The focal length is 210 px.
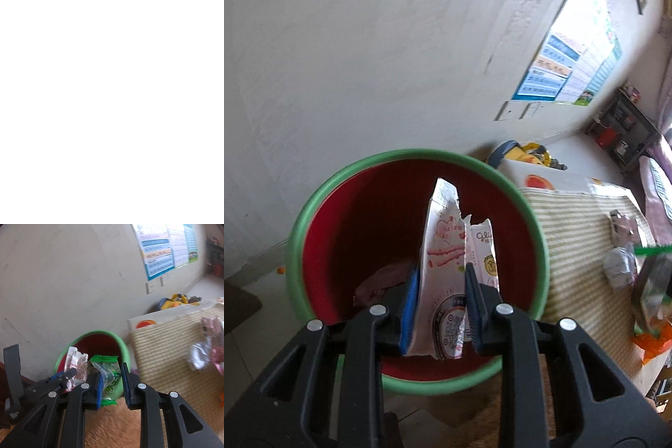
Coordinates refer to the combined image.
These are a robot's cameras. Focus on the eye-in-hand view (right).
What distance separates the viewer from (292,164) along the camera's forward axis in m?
0.314

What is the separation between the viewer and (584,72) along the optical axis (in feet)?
2.315

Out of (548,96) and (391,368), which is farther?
(548,96)

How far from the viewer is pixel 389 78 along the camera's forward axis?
0.308 metres

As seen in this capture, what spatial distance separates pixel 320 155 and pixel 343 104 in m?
0.114

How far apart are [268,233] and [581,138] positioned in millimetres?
2439

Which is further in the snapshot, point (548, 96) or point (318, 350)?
point (548, 96)

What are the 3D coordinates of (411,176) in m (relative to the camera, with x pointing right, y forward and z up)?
(-0.043, 0.250, 0.057)

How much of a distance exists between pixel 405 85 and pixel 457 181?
0.822 feet

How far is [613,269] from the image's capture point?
0.242 m

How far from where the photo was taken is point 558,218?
0.953ft

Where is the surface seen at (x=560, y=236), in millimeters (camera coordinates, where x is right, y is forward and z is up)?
(161, 273, -18)

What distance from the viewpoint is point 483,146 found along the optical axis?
2.582 feet

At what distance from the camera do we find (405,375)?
0.131 meters

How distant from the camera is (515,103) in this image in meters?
0.643

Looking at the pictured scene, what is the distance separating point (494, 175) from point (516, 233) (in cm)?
7.1

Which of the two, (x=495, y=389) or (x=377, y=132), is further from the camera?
(x=377, y=132)
